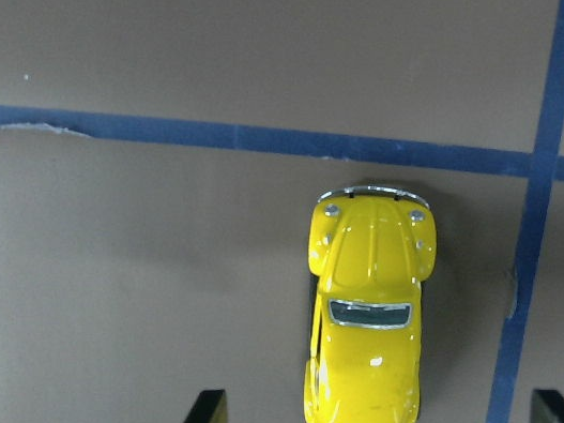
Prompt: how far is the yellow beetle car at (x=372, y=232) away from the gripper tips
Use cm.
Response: 6 cm.

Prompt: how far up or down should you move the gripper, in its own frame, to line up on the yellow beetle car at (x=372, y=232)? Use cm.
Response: Up by 5 cm.

